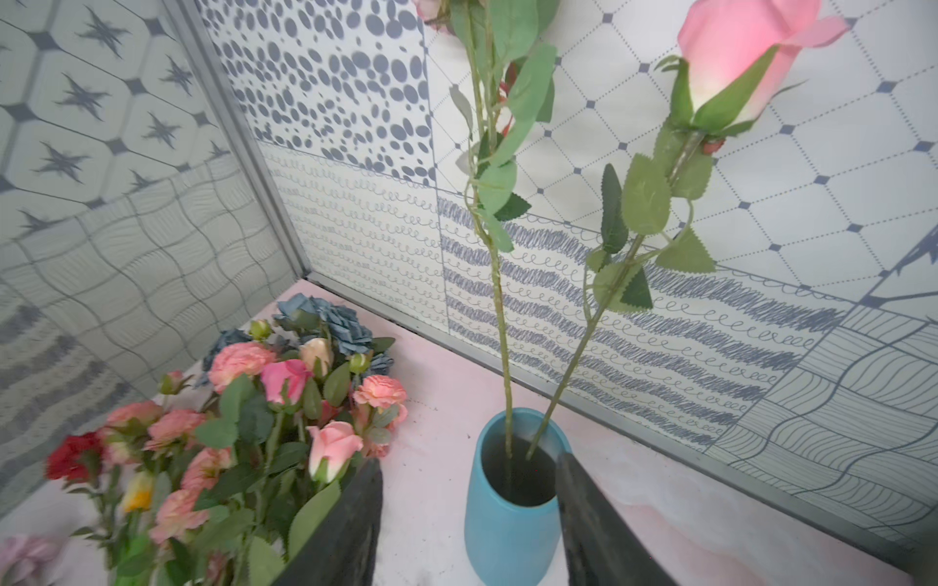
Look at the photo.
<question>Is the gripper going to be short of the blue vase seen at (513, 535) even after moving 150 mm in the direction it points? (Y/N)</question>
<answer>N</answer>
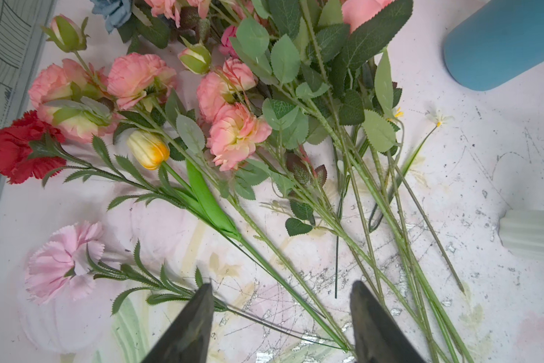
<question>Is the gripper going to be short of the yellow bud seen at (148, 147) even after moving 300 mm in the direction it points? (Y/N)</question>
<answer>N</answer>
